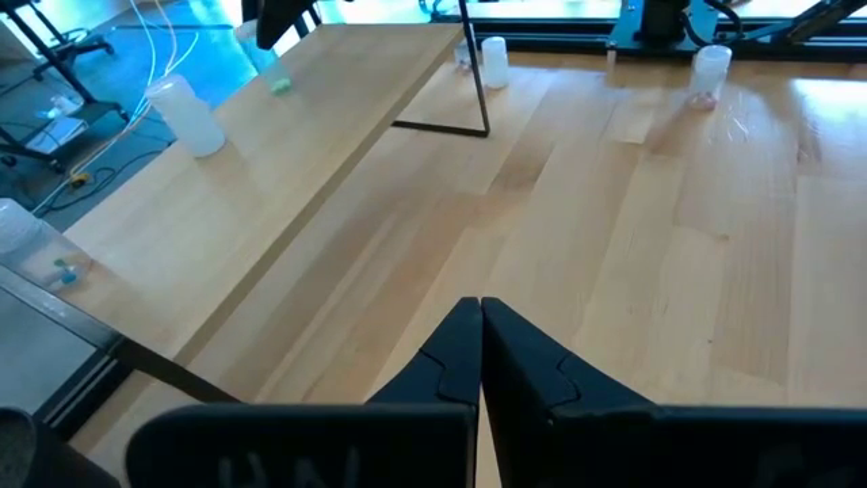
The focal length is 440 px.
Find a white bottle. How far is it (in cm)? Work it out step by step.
Location: (495, 54)
Edge pixels: (493, 37), (497, 87)
Apparent size = √((497 - 493)² + (87 - 37)²) = 50 px
Real size ≈ 6.6 cm
Depth = focal length · real size / apparent size = 440 · 6.6 / 50 = 58.1 cm
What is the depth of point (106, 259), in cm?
31.5
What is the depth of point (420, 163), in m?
0.553
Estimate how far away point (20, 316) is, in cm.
189.2
